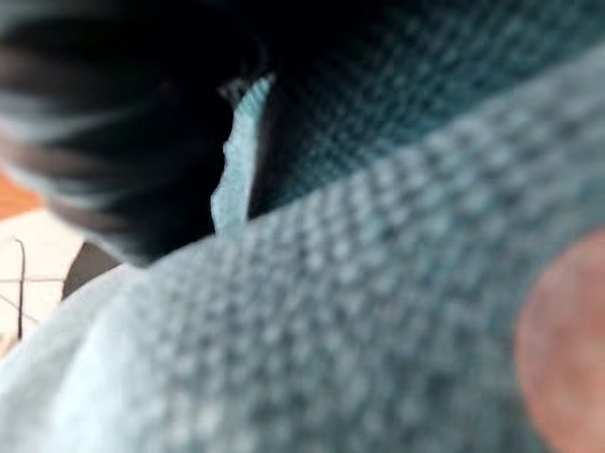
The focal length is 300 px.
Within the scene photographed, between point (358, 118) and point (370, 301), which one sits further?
point (358, 118)

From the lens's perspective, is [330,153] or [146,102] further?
[330,153]

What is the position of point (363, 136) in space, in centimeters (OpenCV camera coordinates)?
(1.6, -2.2, 6.3)

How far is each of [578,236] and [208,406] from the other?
0.180 ft

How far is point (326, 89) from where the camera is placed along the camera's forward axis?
66mm

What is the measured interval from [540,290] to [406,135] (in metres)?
0.035

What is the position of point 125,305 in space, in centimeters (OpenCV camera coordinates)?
(-3.2, 1.3, 5.9)

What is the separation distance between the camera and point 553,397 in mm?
37

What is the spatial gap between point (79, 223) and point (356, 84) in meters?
0.062

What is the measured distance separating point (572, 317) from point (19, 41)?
79 millimetres

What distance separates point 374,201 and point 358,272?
1.2 cm

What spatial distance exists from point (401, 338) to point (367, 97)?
47mm

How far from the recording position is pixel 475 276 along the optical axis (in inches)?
1.62

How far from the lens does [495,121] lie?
4.5 centimetres

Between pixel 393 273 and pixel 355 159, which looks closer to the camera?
pixel 393 273

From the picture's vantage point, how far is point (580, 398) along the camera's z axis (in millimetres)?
36

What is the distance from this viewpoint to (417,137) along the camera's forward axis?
0.189 ft

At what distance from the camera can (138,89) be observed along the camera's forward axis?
46 mm

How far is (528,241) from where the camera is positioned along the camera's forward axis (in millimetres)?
39

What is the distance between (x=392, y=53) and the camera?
0.057m

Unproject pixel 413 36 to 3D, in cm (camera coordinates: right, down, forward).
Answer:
(2.3, -3.8, 5.5)
